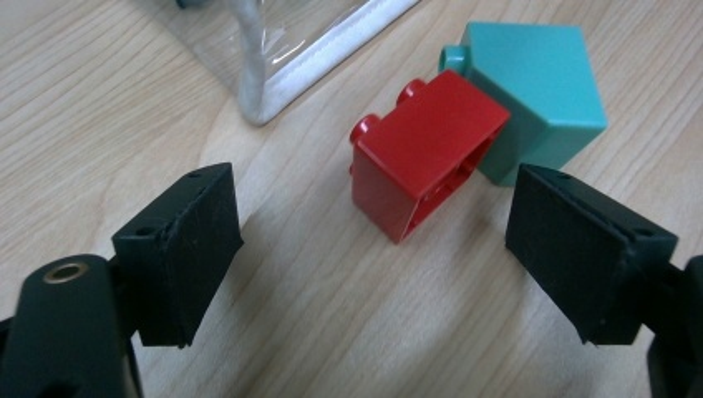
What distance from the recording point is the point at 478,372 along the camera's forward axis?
0.088m

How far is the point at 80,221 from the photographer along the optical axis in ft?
0.337

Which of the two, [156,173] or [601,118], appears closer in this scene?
[601,118]

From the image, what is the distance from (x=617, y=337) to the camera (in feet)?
0.215

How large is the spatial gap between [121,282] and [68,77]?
10.4cm

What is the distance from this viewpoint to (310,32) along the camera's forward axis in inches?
5.19

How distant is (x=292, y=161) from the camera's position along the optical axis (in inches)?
4.39

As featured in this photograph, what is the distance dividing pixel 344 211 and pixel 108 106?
87 millimetres

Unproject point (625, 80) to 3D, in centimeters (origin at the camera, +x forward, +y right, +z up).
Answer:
(12.7, 9.7, 4.2)

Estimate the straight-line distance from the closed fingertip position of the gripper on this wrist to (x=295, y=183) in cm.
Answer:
2.1

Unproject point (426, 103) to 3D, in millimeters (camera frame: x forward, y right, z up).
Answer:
(83, 17, 22)

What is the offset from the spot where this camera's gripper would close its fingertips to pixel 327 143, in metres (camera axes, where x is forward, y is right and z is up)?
(0.007, -0.012, 0.013)

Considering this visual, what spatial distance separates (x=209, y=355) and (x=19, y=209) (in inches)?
2.86

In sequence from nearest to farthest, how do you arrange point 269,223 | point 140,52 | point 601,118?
1. point 601,118
2. point 269,223
3. point 140,52

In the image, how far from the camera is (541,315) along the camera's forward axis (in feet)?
0.308

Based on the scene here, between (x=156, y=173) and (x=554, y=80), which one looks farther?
(x=156, y=173)

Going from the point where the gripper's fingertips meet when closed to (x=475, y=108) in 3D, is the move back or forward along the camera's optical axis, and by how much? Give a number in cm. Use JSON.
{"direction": "back", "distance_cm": 2.5}

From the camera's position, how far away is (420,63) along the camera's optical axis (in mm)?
128

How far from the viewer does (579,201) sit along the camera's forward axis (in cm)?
6.9

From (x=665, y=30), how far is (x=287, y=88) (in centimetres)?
14.5

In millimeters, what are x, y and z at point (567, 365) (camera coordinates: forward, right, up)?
(89, 54, -42)

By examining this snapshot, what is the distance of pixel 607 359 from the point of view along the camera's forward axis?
0.090m

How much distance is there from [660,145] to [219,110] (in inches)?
5.69

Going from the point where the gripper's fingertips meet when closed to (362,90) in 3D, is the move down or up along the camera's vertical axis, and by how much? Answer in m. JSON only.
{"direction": "up", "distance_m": 0.033}

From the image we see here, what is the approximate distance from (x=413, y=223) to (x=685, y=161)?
0.092m

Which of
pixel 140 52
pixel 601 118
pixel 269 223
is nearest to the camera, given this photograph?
pixel 601 118
